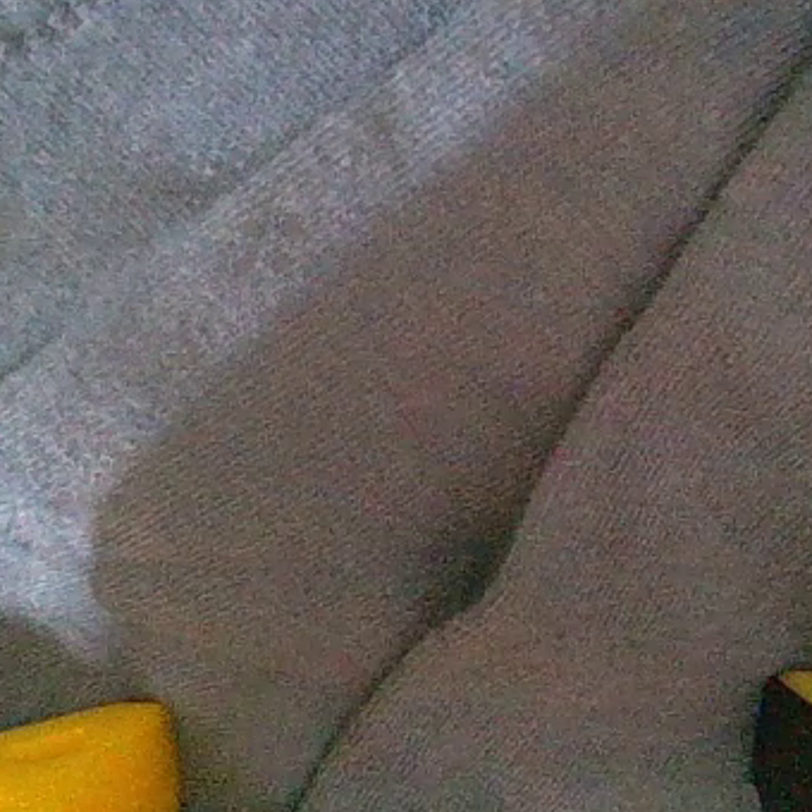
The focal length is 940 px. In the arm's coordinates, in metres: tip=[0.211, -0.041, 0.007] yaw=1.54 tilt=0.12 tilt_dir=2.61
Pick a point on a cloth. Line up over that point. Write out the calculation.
Cloth: at (421, 290)
Spot straight below the gripper: (465, 722)
Gap right in the image ≈ -0.003 m
Gap up in the image ≈ 0.045 m
Image right, in the arm's axes = (cos(yaw), sin(yaw)) = (cos(1.54), sin(1.54)) = (0.031, 1.000)
Image up, in the arm's axes = (-sin(yaw), cos(yaw)) = (-1.000, 0.031)
Move = gap right × image right + gap up × image up = -0.003 × (0.031, 1.000) + 0.045 × (-1.000, 0.031) = (-0.045, -0.002) m
New position = tip + move = (0.211, -0.041) + (-0.045, -0.002) = (0.166, -0.043) m
Distance to move = √((-0.045)² + (-0.002)²) = 0.045 m
Already lined up (within 0.02 m)? 0.045 ≥ 0.02, so no
